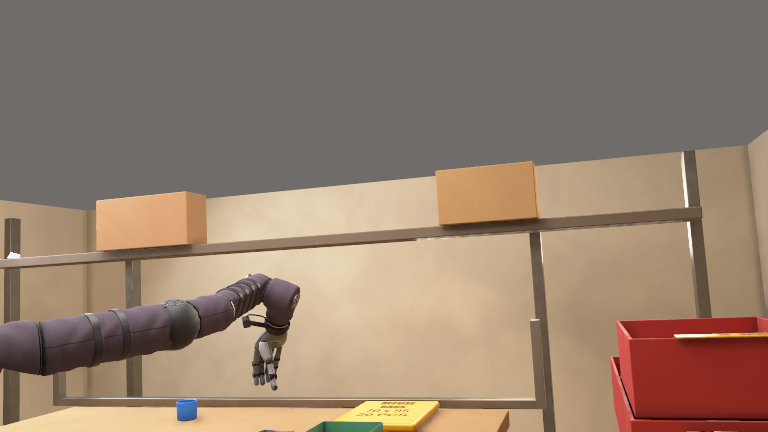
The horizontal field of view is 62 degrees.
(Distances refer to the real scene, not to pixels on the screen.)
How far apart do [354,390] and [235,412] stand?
1.34 meters

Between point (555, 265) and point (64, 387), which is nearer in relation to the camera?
point (64, 387)

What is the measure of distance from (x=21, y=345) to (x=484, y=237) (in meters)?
2.58

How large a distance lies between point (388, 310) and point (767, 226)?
1848 millimetres

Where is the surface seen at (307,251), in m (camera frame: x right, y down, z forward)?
(-0.435, 0.202, 3.663)

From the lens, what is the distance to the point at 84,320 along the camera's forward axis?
113.7 cm

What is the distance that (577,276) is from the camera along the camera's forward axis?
3222 mm

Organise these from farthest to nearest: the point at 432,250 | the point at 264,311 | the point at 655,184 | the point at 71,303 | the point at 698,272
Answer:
1. the point at 71,303
2. the point at 264,311
3. the point at 432,250
4. the point at 655,184
5. the point at 698,272

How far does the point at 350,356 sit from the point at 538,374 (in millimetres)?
1655

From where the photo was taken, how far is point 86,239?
4117mm

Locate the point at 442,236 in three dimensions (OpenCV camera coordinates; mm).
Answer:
(214, 75, 2362)

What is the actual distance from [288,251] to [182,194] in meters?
1.11

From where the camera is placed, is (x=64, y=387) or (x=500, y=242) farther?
(x=500, y=242)

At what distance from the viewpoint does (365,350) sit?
3514mm

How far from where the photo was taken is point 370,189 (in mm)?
3582

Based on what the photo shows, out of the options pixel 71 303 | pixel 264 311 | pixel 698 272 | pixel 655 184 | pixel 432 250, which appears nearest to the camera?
pixel 698 272

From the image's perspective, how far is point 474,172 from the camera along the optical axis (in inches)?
90.93

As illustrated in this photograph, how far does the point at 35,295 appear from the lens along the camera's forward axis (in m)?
3.70

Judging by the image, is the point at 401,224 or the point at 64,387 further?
the point at 401,224

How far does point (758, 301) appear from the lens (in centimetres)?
297.8

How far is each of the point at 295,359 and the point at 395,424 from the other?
1.89 meters

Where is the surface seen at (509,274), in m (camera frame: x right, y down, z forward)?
(0.647, 0.301, 3.321)

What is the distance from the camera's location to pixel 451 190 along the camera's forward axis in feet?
7.64
